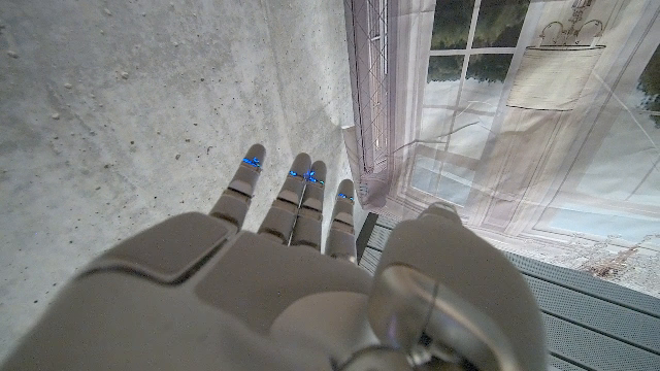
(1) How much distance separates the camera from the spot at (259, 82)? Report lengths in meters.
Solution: 0.484 m.
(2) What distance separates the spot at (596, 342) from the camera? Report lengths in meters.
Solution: 1.130 m.
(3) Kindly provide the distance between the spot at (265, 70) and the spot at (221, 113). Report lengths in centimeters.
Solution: 14.2 cm.
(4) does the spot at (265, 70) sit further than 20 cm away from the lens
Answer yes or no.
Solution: Yes.
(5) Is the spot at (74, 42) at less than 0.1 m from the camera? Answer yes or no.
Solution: No.
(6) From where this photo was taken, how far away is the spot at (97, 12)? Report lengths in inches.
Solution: 9.9 in.
